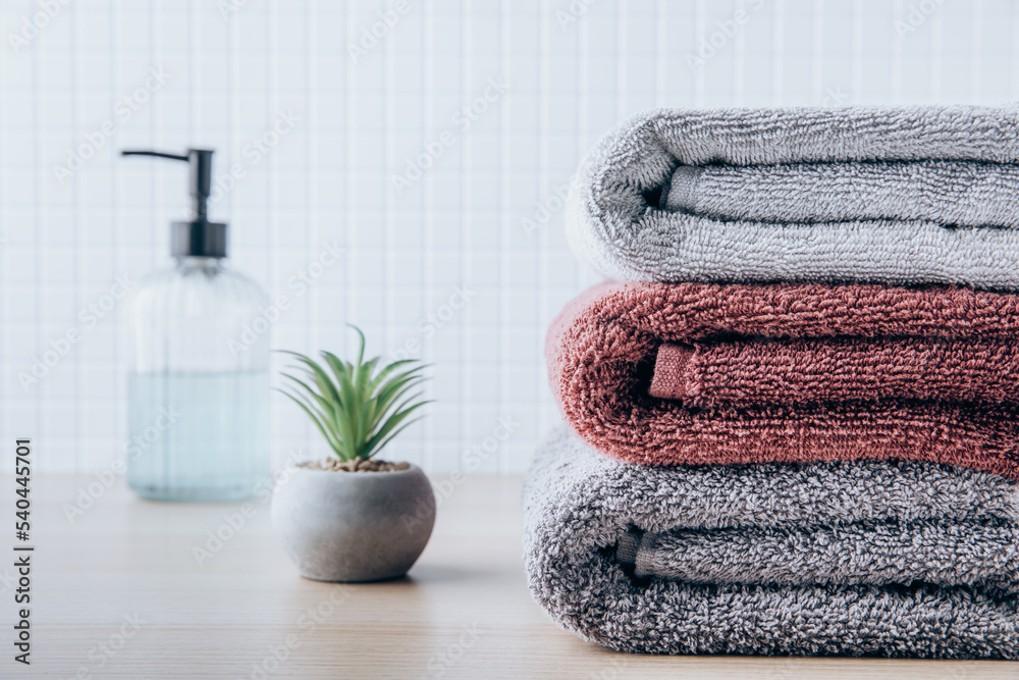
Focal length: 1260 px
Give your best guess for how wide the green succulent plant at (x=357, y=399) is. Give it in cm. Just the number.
6.6
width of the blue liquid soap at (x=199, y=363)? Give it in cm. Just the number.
7.7
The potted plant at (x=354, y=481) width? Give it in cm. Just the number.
6.2
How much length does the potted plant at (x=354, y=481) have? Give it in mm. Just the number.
112
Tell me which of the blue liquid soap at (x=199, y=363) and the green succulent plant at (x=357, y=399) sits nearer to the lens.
green succulent plant
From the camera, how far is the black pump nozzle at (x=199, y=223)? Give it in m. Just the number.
0.700
